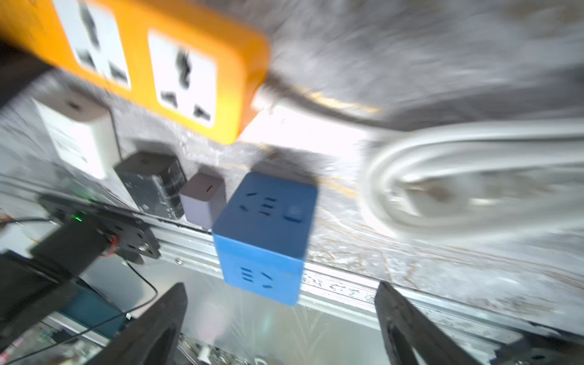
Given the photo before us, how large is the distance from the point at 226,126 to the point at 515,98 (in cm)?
14.1

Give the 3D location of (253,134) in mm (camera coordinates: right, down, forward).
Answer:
(-22, -30, 146)

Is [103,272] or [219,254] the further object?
[103,272]

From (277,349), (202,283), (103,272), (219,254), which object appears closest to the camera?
(219,254)

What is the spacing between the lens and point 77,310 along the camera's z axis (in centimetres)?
55.5

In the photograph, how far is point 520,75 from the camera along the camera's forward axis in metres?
0.092

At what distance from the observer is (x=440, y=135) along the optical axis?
0.326 ft

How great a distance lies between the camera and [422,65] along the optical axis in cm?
9.9

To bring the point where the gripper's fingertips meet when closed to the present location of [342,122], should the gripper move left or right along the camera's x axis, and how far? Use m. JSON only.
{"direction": "right", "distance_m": 0.034}

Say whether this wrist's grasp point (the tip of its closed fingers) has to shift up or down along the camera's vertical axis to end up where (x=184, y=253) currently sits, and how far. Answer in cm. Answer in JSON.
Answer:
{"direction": "down", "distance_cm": 4.4}

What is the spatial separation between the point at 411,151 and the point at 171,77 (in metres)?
0.124

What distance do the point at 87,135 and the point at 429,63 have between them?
9.34 inches

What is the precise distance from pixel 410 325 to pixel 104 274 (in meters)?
0.626

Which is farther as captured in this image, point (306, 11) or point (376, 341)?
point (376, 341)

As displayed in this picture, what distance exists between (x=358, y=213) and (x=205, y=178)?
0.131 meters

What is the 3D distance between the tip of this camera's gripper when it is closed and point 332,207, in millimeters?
84

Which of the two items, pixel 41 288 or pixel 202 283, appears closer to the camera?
pixel 41 288

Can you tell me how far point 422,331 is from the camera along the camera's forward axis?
66 mm

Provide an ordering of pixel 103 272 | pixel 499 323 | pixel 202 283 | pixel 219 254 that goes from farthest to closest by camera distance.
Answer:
pixel 103 272 → pixel 202 283 → pixel 499 323 → pixel 219 254

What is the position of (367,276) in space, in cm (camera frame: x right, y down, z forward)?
(8.2, 8.8, 20.0)

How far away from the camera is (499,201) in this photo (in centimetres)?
9.5

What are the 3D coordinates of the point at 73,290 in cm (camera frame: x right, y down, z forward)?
(-26.1, 12.8, 25.2)

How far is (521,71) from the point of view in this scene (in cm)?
9.1

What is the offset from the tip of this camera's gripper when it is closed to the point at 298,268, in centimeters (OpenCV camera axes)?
(0.7, -0.4, 2.1)

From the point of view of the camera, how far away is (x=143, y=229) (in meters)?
0.263

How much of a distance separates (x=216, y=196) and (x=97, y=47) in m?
0.109

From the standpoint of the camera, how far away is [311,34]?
10.4 cm
